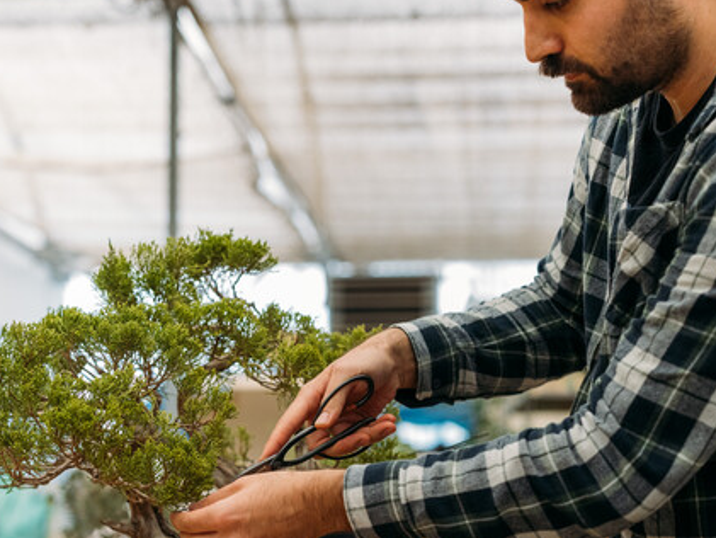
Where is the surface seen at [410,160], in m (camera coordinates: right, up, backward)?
(0.42, 0.86, -10.00)

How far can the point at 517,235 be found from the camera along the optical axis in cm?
1263

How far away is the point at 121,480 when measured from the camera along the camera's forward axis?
1.12 m

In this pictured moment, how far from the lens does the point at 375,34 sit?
736cm

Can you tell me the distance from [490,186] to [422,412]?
4740 mm

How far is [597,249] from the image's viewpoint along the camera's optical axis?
1.20 m

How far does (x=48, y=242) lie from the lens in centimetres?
1383

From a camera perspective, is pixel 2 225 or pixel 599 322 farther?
pixel 2 225

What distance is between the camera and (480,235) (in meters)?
12.7

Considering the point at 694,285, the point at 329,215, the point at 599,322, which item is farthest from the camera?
the point at 329,215

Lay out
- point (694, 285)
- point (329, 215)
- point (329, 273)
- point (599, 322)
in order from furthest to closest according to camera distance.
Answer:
point (329, 273)
point (329, 215)
point (599, 322)
point (694, 285)

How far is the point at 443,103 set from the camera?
28.1 ft

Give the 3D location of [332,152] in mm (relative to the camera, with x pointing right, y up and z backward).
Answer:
(-198, 901, -9748)

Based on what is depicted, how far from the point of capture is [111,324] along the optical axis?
1155mm

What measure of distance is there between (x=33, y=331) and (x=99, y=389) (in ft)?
0.34

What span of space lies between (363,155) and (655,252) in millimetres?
8864

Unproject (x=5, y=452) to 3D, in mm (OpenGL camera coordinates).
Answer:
(-321, -166, -1135)

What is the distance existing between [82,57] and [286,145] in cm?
188

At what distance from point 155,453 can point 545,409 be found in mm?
9756

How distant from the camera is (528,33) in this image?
1019 millimetres

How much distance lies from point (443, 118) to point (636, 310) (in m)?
7.92

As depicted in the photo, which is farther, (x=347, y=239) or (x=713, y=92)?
(x=347, y=239)

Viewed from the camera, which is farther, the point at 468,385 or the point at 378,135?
the point at 378,135
